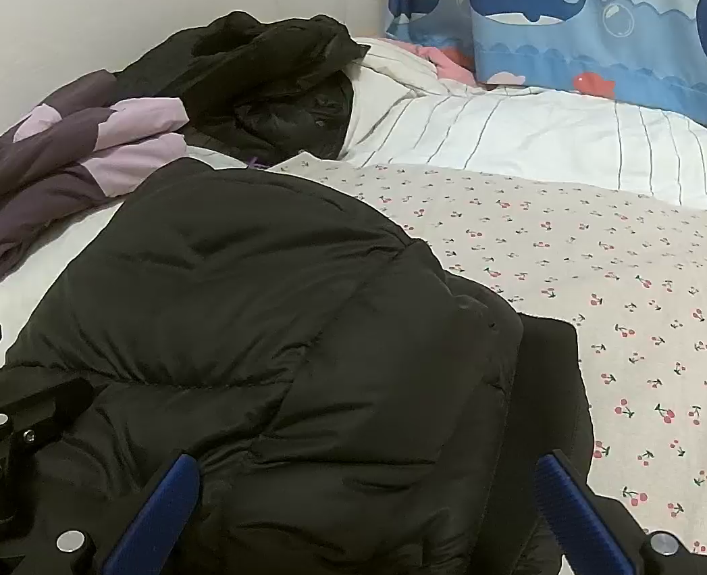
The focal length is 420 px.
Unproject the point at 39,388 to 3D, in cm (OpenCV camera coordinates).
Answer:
(-13.6, 3.8, 13.7)

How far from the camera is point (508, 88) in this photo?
770mm

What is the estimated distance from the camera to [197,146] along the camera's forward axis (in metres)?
0.61

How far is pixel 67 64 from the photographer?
21.73 inches

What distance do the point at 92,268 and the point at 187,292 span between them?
0.07 m

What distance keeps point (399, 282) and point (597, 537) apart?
106mm

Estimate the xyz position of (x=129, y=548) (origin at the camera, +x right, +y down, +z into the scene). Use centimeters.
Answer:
(-4.5, 4.9, 6.0)

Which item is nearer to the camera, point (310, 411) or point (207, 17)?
point (310, 411)

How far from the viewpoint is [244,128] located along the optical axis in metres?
0.61

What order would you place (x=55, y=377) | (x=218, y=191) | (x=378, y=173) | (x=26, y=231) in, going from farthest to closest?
(x=378, y=173), (x=26, y=231), (x=218, y=191), (x=55, y=377)

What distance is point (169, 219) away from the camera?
182mm

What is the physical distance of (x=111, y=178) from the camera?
409 millimetres

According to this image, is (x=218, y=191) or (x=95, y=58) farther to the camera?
(x=95, y=58)

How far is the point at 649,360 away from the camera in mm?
260

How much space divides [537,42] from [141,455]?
944 mm

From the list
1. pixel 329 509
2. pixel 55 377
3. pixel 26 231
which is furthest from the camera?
pixel 26 231

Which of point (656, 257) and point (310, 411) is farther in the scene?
point (656, 257)

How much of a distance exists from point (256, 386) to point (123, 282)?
89mm

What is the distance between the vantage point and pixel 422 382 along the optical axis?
13.0 cm

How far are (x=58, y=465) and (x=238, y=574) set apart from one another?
74 millimetres

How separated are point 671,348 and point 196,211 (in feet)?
1.15

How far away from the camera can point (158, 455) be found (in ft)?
0.37

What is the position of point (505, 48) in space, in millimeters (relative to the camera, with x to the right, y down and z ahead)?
(313, -516, 733)
